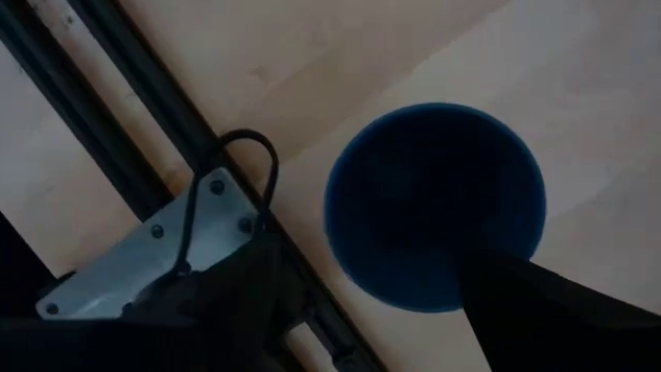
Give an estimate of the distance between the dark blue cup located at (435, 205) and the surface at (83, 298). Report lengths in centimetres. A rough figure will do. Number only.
25
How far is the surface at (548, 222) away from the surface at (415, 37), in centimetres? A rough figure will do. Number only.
14
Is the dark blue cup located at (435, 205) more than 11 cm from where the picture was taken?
yep
